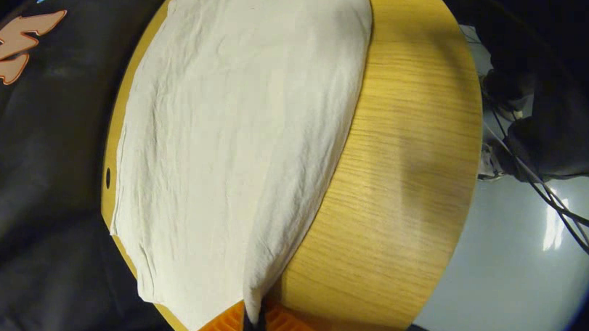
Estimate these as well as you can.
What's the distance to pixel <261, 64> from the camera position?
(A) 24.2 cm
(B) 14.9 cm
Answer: B
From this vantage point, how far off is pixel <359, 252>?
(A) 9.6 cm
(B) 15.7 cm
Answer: A
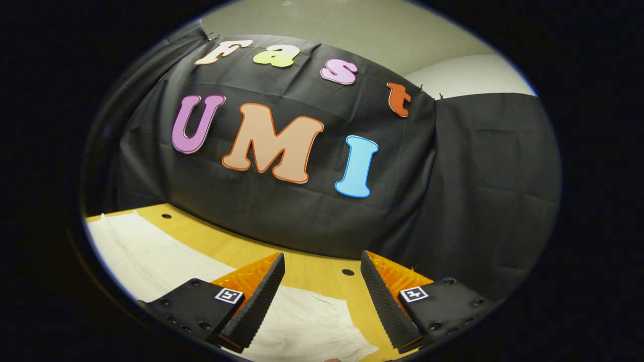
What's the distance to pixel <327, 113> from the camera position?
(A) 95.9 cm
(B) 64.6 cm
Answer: B
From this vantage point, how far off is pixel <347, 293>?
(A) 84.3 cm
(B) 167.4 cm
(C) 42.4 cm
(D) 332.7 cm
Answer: C
